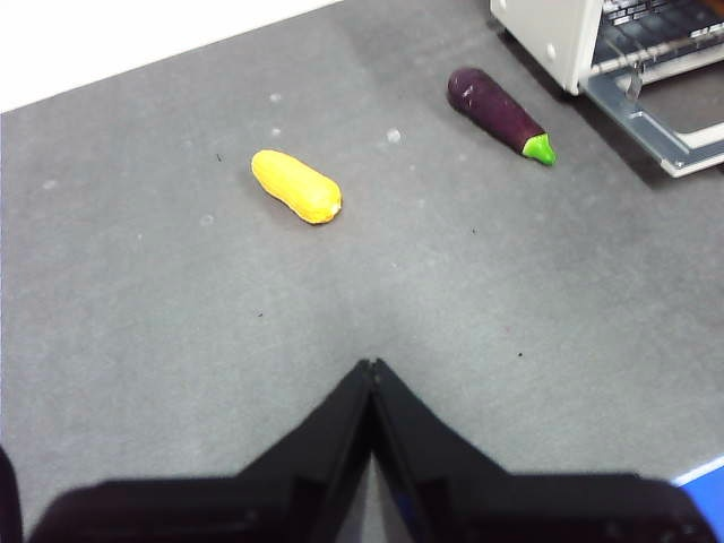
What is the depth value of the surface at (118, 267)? Close to 53.5 cm.
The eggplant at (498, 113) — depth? Depth: 54.4 cm.
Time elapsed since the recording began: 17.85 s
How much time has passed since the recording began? 17.85 seconds have passed since the recording began.
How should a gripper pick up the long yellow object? It should close gently across the narrow width near the middle so the object doesn't roll or get squashed.
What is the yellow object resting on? The yellow object is resting on a grey surface.
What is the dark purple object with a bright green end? It is an eggplant, possibly a toy one.
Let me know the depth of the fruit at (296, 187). About 51.4 cm from the camera.
